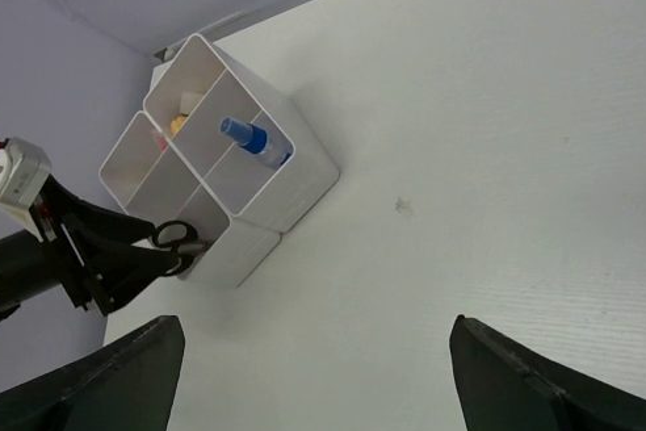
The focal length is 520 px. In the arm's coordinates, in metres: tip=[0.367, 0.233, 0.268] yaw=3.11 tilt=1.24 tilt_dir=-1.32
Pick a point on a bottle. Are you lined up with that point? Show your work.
Bottle: pixel (272, 151)
Spot straight below the gripper: (571, 371)
Gap right in the picture: about -0.199 m
Gap up in the picture: about 0.195 m
Picture right, in the arm's axes = (cos(yaw), sin(yaw)) = (cos(3.11), sin(3.11)) = (-1.000, 0.032)
Picture up, in the arm's axes = (-sin(yaw), cos(yaw)) = (-0.032, -1.000)
Move = gap right * picture right + gap up * picture up = -0.199 * (-1.000, 0.032) + 0.195 * (-0.032, -1.000) = (0.193, -0.201) m
Goal = tip + move = (0.367, 0.233) + (0.193, -0.201) = (0.560, 0.032) m
Distance to move = sqrt(0.193^2 + (-0.201)^2) = 0.279 m
Lined up (within 0.02 m)? 0.279 >= 0.02, so no
